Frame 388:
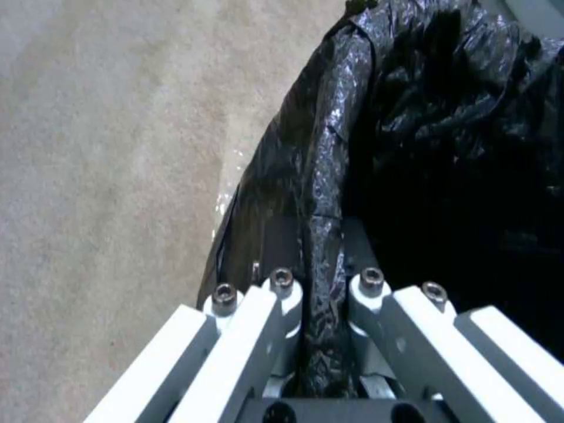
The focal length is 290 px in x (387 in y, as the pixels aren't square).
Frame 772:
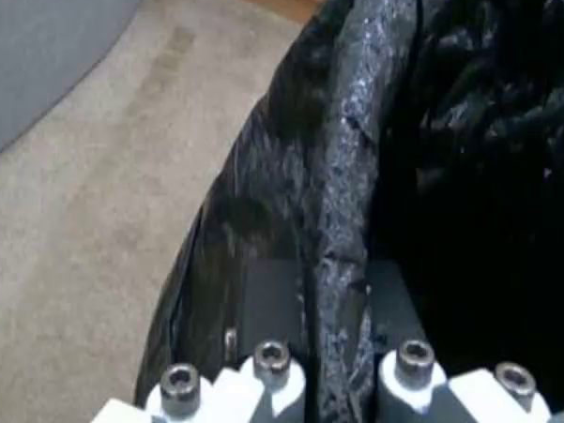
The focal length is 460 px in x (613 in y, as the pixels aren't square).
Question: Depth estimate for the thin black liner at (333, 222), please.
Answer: 10.5 centimeters

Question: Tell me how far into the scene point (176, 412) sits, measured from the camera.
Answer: 8.4 centimeters

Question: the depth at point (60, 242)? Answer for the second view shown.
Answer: 55.5 centimeters

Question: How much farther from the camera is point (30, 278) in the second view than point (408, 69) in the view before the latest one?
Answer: 36.7 centimeters

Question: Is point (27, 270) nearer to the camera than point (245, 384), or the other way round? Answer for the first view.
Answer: point (245, 384)

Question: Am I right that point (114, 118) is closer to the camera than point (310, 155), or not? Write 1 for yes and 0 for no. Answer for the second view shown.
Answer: 0

